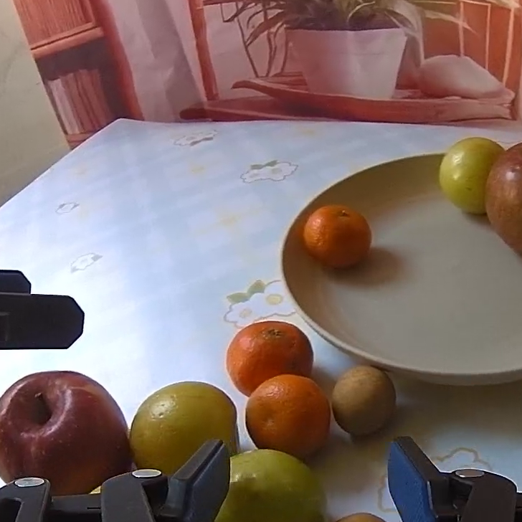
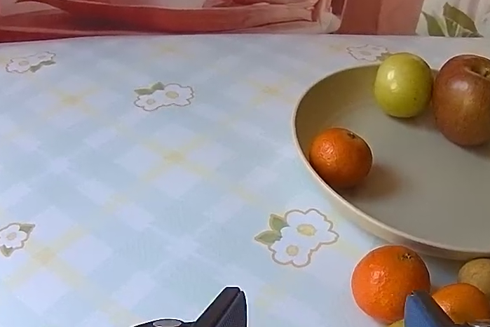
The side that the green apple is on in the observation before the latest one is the right.
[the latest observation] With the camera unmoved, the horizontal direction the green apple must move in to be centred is left.
